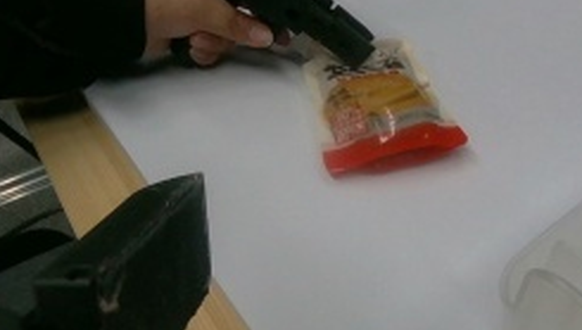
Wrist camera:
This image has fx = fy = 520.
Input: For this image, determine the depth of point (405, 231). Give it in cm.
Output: I'd estimate 28.6 centimeters.
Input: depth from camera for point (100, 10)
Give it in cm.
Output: Estimated at 38.5 centimeters.
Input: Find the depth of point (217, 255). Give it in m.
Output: Looks like 0.290 meters.
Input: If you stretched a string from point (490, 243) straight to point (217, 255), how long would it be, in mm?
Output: It's about 150 millimeters.
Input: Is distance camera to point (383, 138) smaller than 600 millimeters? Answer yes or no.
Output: Yes.
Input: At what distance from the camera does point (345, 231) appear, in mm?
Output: Close to 291 millimeters.
